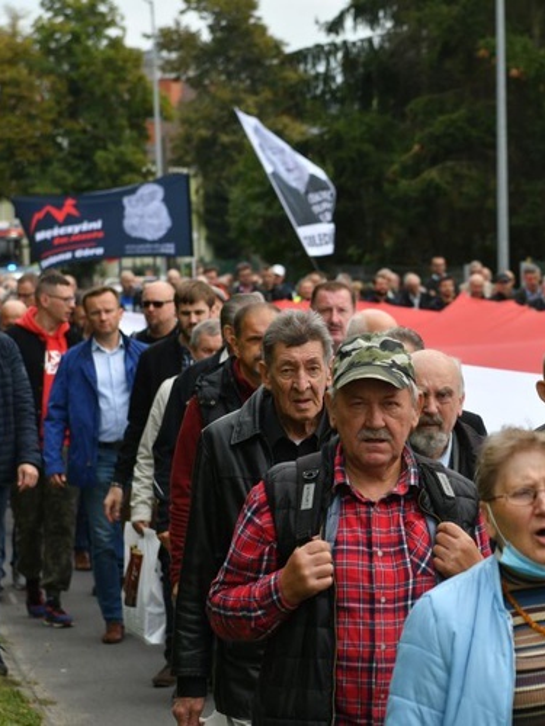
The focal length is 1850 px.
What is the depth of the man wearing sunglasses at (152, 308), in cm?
1089.8
